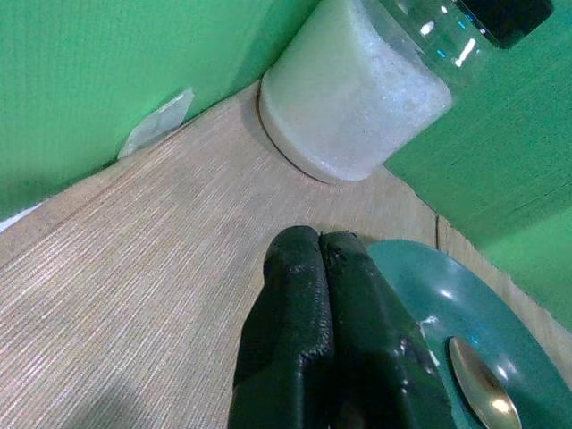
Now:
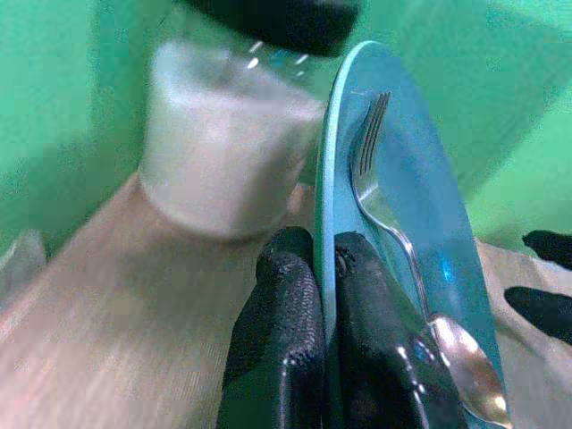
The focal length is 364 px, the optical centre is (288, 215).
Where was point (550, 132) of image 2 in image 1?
out of view
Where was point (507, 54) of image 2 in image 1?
out of view
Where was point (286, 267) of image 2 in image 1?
on the gripper
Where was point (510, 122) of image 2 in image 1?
out of view
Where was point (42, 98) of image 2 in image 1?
out of view
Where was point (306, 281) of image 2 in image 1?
on the gripper
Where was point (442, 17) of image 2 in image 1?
out of view
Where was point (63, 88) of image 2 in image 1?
out of view
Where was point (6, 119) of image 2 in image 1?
out of view
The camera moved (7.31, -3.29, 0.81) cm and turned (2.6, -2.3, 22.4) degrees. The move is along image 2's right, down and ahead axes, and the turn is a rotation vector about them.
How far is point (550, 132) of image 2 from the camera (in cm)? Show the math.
Match in image 1: out of view, so can't triangulate
Estimated depth ~ 29.6 cm
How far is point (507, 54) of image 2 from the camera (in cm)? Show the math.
Match in image 1: out of view, so can't triangulate
Estimated depth ~ 25.8 cm
